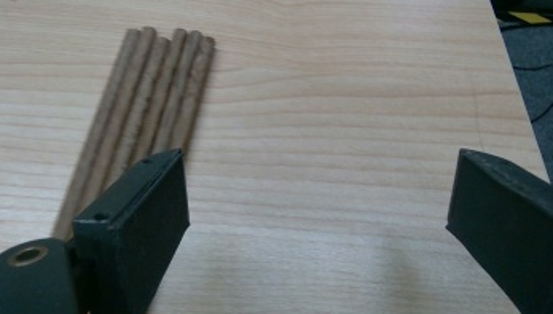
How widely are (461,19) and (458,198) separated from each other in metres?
0.134

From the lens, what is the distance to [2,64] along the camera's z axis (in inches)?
6.64

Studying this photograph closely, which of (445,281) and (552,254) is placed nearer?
(552,254)

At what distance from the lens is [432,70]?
162 mm

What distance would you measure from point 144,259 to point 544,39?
4.465ft

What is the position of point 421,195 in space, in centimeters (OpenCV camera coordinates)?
(5.6, 1.5, 13.2)

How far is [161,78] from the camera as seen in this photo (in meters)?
0.154

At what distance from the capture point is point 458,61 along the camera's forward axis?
164mm

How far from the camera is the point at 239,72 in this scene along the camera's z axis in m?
0.163

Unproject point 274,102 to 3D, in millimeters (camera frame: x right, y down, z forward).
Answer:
(-1, -24, 154)

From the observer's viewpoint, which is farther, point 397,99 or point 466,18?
point 466,18

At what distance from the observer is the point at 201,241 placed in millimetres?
125

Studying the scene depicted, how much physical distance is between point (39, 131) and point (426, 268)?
16.4 centimetres

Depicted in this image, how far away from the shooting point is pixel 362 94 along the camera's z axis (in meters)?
0.156

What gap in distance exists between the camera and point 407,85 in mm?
158

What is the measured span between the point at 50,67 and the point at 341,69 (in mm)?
140

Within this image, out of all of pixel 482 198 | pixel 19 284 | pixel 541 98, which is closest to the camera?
pixel 19 284

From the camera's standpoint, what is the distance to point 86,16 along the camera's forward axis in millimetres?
184

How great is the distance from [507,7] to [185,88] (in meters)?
1.337

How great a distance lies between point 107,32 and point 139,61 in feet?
0.120

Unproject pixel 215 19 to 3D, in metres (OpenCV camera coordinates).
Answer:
(-0.032, -0.073, 0.181)

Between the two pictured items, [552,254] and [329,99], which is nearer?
[552,254]

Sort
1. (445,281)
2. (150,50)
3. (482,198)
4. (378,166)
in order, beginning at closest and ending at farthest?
(482,198) → (445,281) → (378,166) → (150,50)
